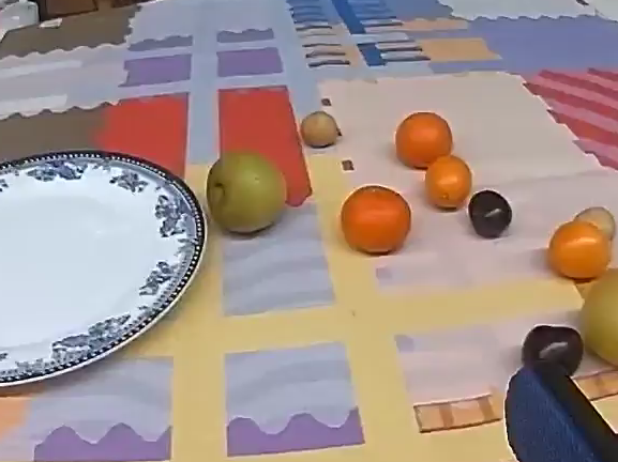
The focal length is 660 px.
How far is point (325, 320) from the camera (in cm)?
33.2
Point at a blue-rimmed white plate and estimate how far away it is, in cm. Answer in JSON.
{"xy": [30, 270], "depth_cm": 37.8}
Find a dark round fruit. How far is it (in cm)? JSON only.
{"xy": [488, 211], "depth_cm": 36.6}
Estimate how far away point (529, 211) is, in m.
0.392
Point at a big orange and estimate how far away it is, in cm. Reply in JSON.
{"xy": [376, 216], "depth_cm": 36.0}
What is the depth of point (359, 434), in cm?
27.1
